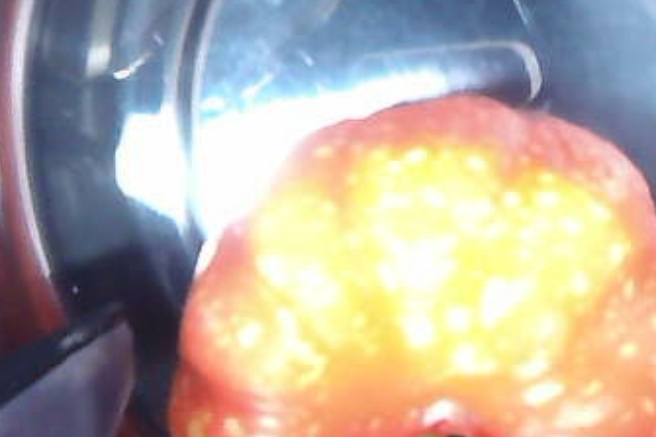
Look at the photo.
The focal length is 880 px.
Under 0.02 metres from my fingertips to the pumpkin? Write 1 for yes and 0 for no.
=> 0
